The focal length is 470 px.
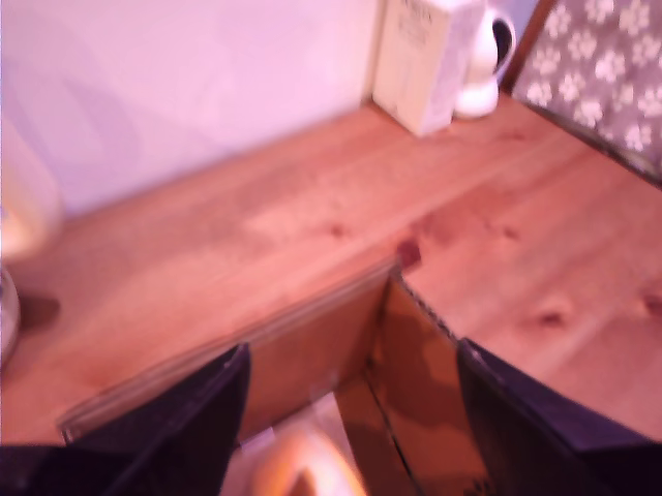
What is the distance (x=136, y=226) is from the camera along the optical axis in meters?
0.443

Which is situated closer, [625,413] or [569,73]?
[625,413]

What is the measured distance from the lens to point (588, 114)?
1.888 ft

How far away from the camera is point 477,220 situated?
18.71 inches

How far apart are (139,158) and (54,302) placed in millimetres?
152

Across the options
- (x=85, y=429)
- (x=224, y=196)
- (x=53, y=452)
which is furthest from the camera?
(x=224, y=196)

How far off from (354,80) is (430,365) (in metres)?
0.410

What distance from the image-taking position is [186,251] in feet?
1.402

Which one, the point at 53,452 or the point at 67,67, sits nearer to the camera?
the point at 53,452

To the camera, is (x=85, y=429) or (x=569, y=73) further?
(x=569, y=73)

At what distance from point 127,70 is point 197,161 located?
122 millimetres

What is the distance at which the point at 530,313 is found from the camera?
0.408 meters

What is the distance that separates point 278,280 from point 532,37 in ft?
1.507

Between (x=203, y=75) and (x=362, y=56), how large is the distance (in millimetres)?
194

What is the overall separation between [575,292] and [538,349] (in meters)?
0.078

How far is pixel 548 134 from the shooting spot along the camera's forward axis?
0.574 m

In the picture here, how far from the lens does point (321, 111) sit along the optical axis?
55.5 cm

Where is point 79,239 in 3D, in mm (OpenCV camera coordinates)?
(-233, -12, 429)

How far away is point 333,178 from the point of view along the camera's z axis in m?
0.502

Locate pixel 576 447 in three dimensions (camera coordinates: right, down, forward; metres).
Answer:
(0.038, 0.031, 0.074)

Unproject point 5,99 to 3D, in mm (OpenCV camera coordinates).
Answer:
(-244, -114, 347)

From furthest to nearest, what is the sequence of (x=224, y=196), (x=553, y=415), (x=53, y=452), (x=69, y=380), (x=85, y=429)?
1. (x=224, y=196)
2. (x=69, y=380)
3. (x=85, y=429)
4. (x=553, y=415)
5. (x=53, y=452)

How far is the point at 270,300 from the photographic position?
40.0 cm
